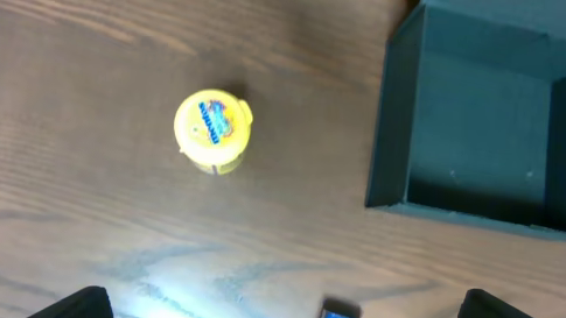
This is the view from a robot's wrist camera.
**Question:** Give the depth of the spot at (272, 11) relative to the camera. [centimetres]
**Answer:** 40

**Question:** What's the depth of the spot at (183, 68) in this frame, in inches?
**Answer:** 15

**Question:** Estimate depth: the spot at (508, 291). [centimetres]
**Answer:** 38

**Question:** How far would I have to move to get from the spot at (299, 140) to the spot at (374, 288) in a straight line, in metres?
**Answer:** 0.16

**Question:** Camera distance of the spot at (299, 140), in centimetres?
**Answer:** 38

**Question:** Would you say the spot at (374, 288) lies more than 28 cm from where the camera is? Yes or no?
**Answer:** yes

